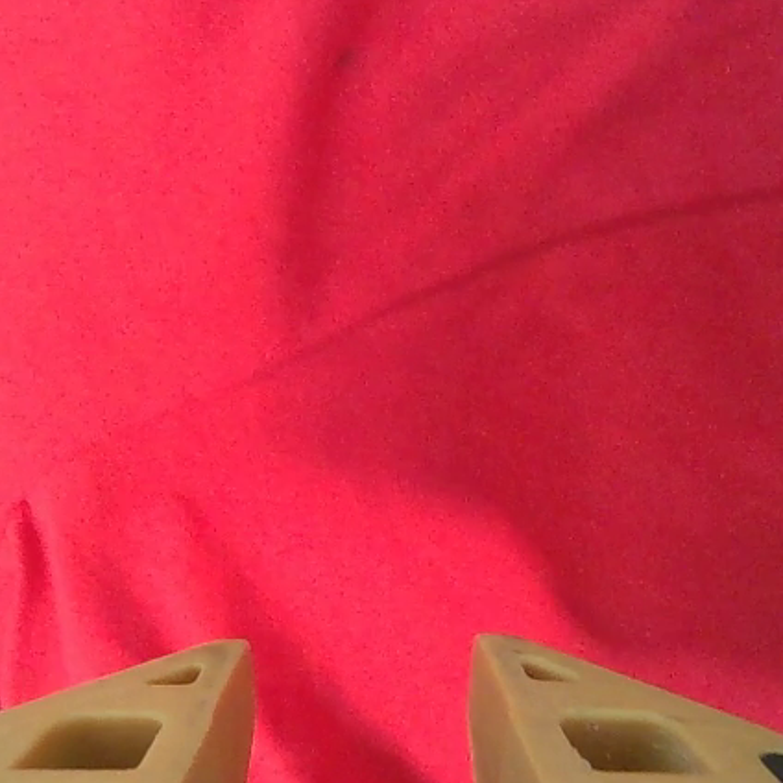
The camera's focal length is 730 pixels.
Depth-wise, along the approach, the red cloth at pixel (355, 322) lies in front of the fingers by 51 mm.
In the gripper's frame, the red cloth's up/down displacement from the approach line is 29 mm up.
